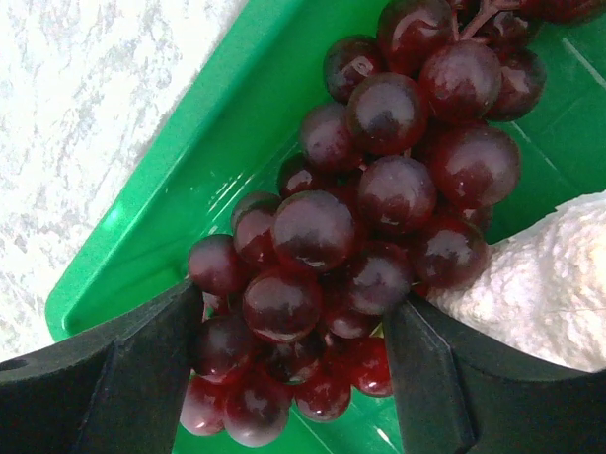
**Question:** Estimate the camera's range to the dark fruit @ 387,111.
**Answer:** 10.2 centimeters.

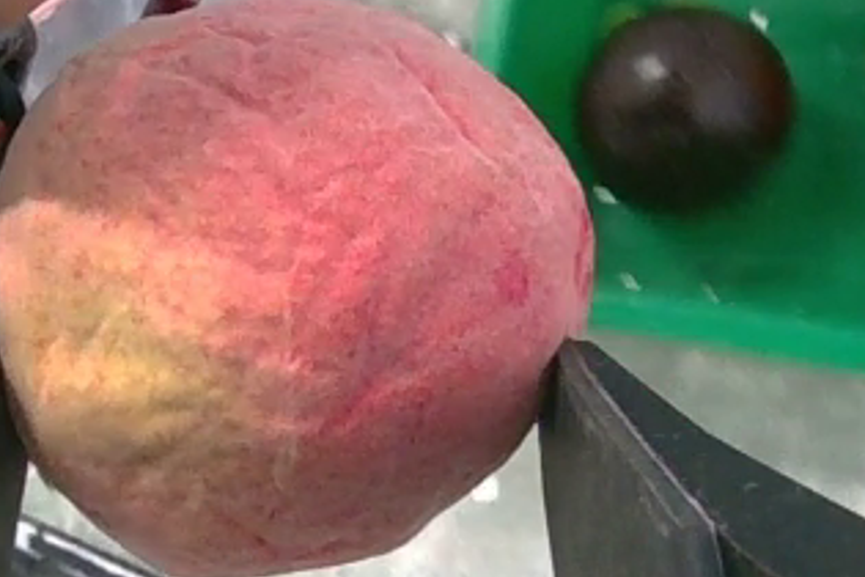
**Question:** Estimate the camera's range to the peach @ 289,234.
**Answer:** 11.9 centimeters.

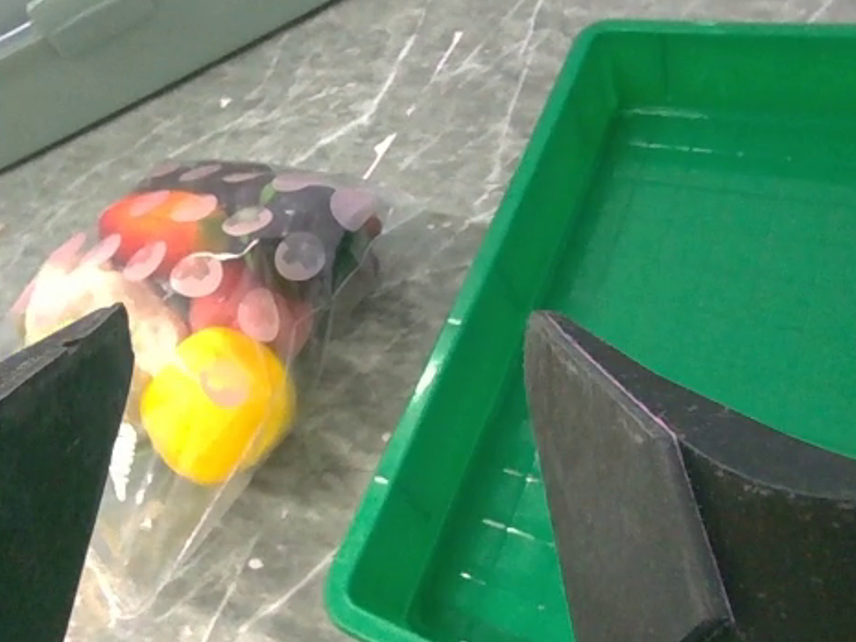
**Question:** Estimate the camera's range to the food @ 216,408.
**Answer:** 36.9 centimeters.

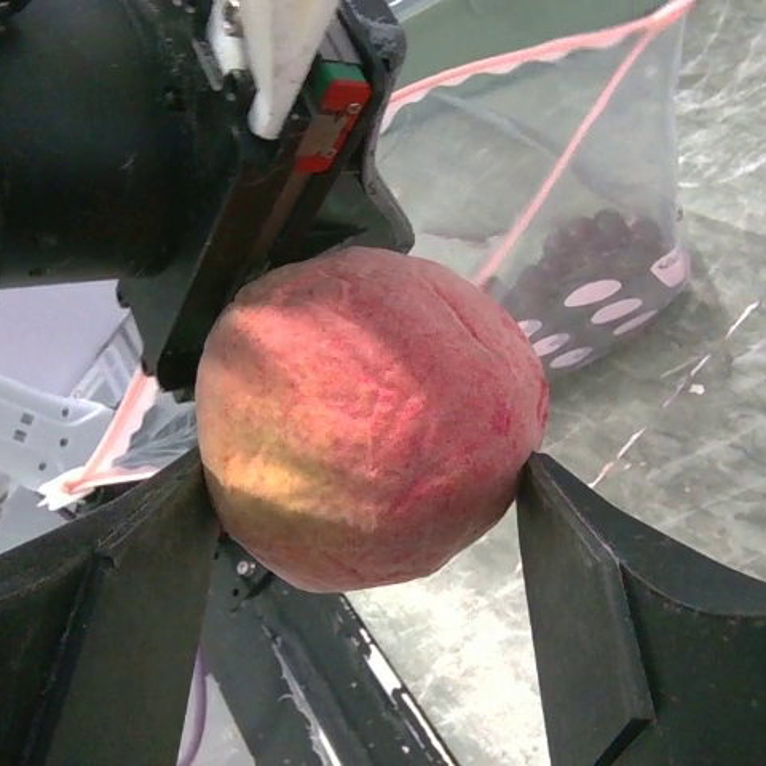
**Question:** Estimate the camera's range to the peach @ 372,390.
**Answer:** 11.9 centimeters.

